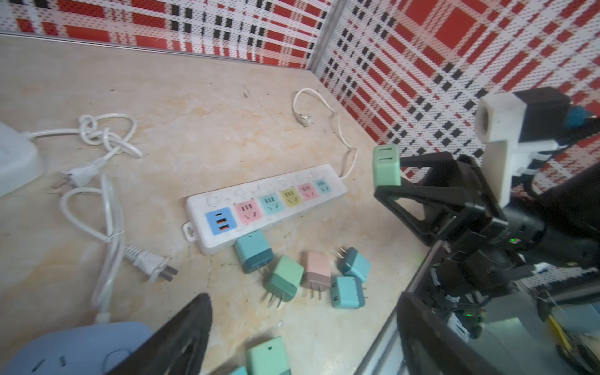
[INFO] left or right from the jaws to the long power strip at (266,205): Left.
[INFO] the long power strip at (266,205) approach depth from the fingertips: 23.1 centimetres.
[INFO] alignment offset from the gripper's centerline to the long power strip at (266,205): Left 5.9 centimetres, down 9.4 centimetres.
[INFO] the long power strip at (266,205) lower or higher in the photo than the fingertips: Higher.
